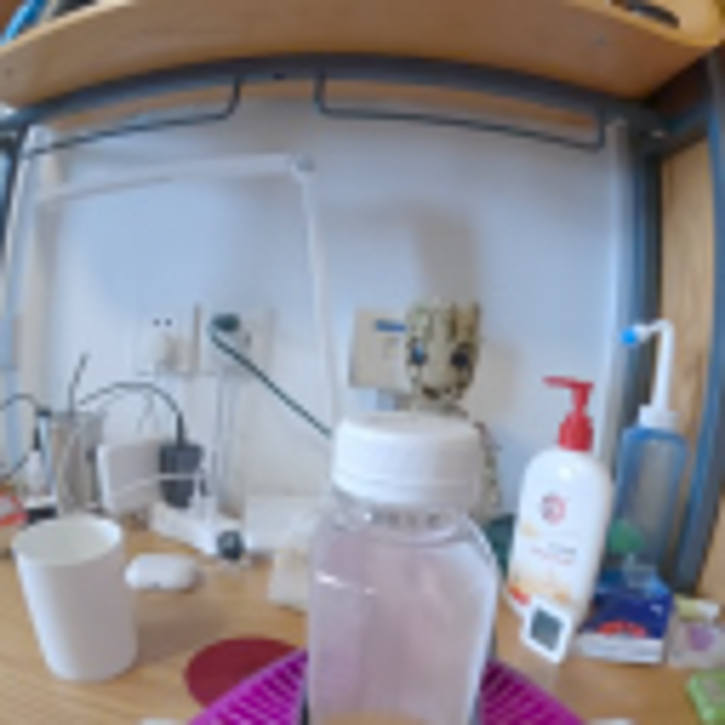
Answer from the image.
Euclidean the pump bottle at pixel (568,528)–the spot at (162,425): 46.2 cm
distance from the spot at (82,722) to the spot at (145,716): 4.0 cm
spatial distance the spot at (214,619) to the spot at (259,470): 25.7 cm
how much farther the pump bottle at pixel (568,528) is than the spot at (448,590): 23.2 cm
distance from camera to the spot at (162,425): 56.7 cm
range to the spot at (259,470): 57.3 cm
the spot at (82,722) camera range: 19.1 cm
